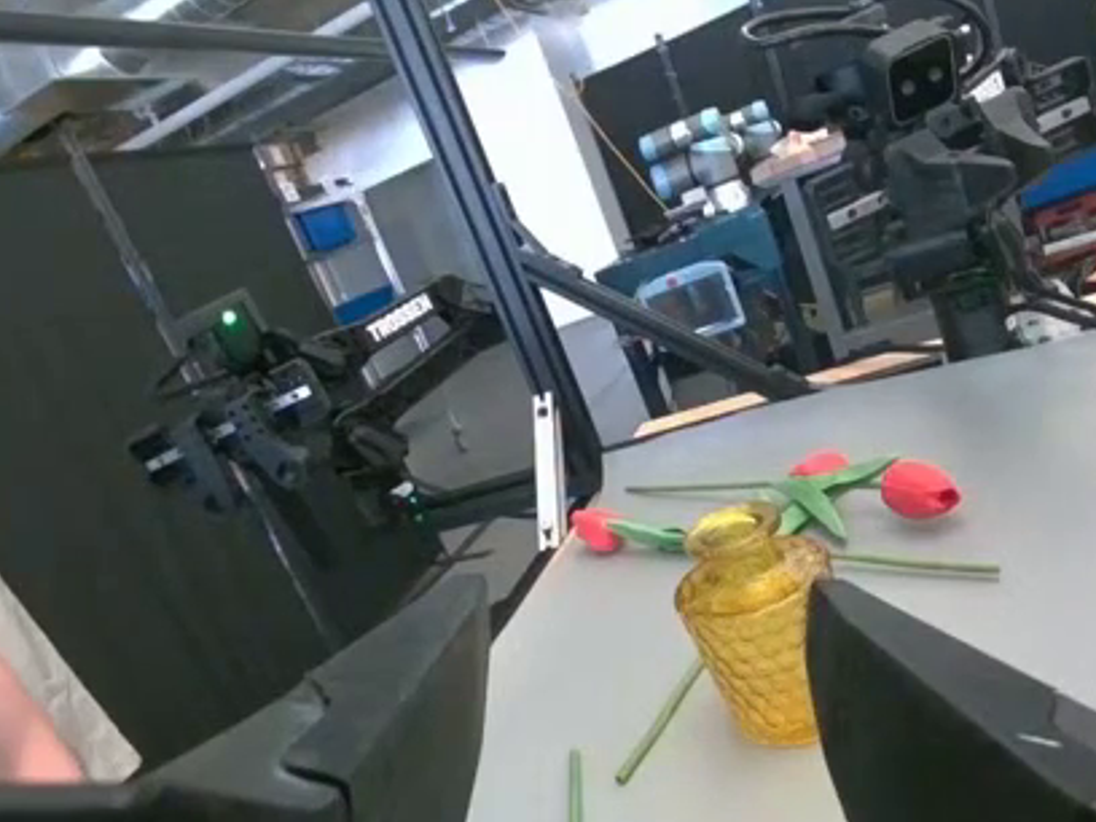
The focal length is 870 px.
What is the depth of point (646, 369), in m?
2.926
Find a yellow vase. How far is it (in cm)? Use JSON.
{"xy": [756, 616], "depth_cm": 36.4}
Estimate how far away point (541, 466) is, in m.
0.786
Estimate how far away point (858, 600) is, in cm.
9.5
